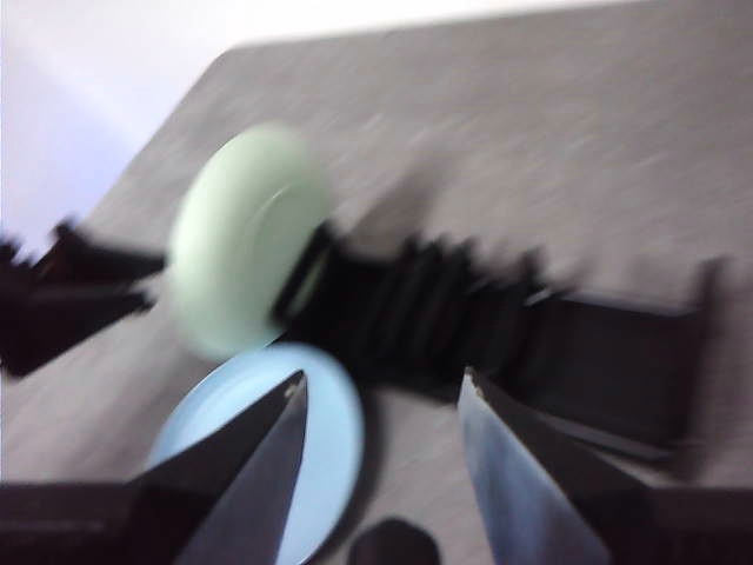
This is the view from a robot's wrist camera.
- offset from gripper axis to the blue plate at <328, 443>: 4.6 cm to the left, 20.4 cm down.
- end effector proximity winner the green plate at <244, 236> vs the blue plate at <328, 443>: The green plate.
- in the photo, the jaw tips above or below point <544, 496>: Above.
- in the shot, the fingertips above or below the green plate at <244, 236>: Below.
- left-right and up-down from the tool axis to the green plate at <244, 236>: 10.0 cm to the left, 3.3 cm down.
